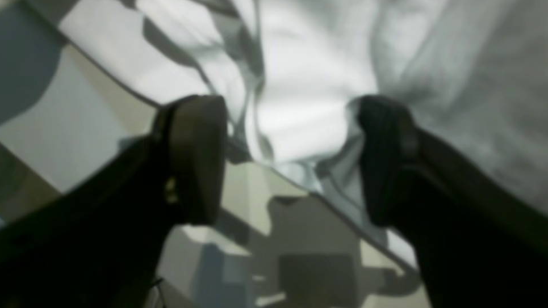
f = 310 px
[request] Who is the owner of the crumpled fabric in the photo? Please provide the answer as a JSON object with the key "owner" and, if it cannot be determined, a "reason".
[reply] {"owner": null, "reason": "The owner cannot be determined from the photo."}
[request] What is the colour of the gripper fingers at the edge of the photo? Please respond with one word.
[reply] Black
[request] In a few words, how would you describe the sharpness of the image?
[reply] Soft and somewhat blurry.
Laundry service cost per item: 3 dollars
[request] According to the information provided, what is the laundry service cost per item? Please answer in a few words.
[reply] 3 dollars per item.
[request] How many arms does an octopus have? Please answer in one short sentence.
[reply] An octopus has eight arms.
[request] I want to know how far the t-shirt at [436, 44] is from the camera. A rough figure will do.
[reply] 11 cm
[request] Which of these two is further from the camera: pixel [539, 66], pixel [200, 269]?
[reply] Pixel [200, 269]
